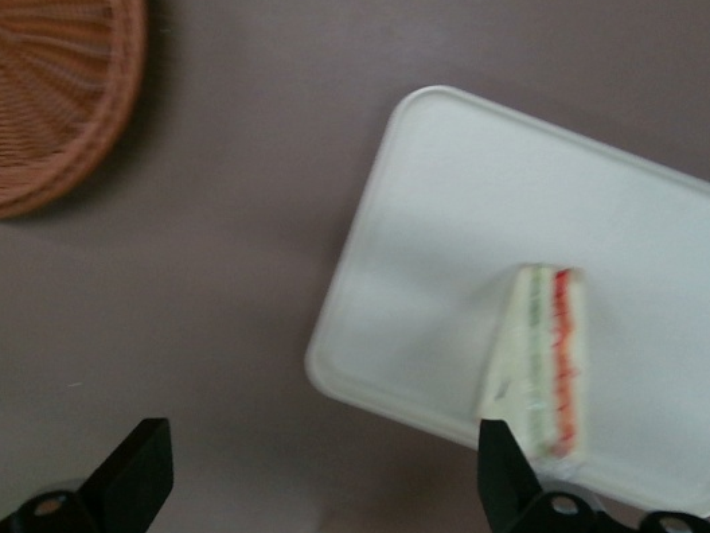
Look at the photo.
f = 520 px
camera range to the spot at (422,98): 37.9 cm
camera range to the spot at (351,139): 39.6 cm
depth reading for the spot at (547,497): 10.5 cm
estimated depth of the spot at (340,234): 41.7 cm
